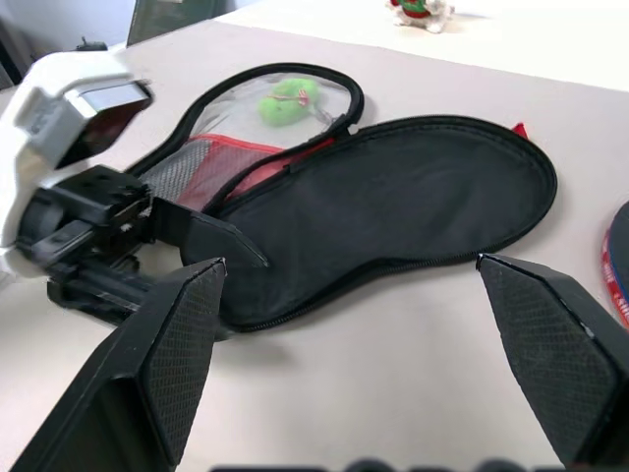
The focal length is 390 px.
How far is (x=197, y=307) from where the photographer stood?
84 mm

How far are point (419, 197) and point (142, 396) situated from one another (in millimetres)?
244

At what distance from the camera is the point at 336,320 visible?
215 millimetres

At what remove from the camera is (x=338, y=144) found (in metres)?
0.33

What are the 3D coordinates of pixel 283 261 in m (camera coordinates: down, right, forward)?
(0.015, -0.016, 0.236)

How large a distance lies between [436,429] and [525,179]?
19.2cm

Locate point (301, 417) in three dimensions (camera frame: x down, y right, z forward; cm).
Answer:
(8.5, -0.4, 18.0)

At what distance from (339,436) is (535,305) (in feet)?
0.41

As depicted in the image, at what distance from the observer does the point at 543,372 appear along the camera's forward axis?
0.248 feet

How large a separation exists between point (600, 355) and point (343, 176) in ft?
0.81

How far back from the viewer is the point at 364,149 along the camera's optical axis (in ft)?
1.06

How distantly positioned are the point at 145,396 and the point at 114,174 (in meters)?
0.18

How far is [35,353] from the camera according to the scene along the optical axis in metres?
0.22

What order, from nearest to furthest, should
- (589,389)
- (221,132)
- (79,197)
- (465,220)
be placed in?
(589,389), (79,197), (465,220), (221,132)

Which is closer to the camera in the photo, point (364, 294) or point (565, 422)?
point (565, 422)

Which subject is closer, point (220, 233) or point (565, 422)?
point (565, 422)

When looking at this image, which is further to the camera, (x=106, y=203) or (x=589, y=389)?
(x=106, y=203)

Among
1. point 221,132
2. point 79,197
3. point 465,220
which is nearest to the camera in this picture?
point 79,197

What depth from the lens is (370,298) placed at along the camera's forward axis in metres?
0.22

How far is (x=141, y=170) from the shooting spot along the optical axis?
331 millimetres

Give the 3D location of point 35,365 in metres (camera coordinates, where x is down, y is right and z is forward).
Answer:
(0.073, -0.155, 0.215)

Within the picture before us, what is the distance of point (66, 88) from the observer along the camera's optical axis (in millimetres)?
153

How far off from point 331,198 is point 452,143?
0.12m
